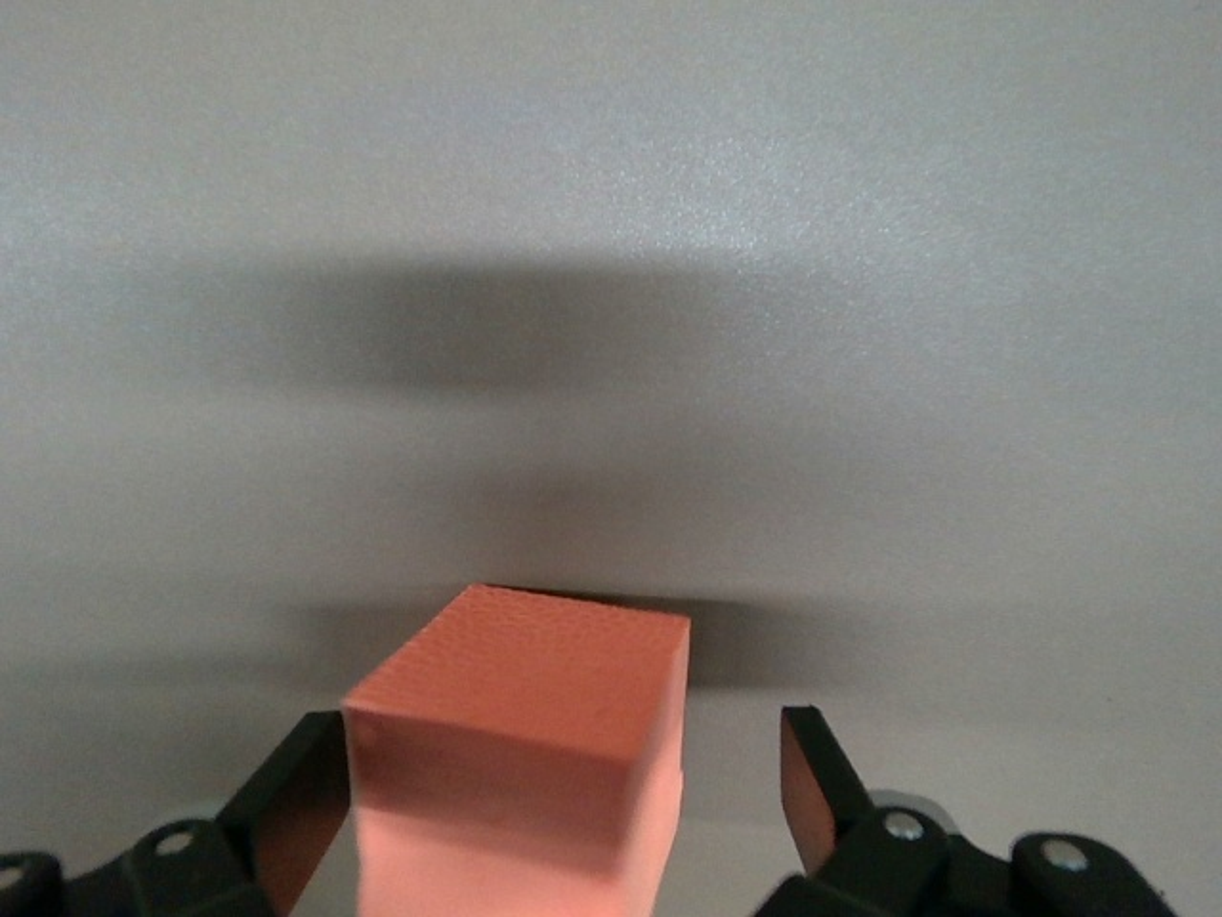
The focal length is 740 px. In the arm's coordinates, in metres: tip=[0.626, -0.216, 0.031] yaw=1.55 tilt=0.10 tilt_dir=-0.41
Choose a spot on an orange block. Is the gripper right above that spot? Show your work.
Orange block: at (516, 740)
Going straight down, the gripper lands at: (567, 730)
Error right in the image: about -0.005 m
Error up in the image: about 0.017 m
Image right, in the arm's axes = (cos(yaw), sin(yaw)) = (cos(1.55), sin(1.55)) = (0.021, 1.000)
Image up, in the arm's axes = (-sin(yaw), cos(yaw)) = (-1.000, 0.021)
Move = error right * image right + error up * image up = -0.005 * (0.021, 1.000) + 0.017 * (-1.000, 0.021) = (-0.017, -0.005) m
Target = tip + move = (0.626, -0.216) + (-0.017, -0.005) = (0.609, -0.221) m
Distance to move = sqrt((-0.017)^2 + (-0.005)^2) = 0.018 m
Lined up (within 0.02 m)? 0.018 < 0.02, so yes
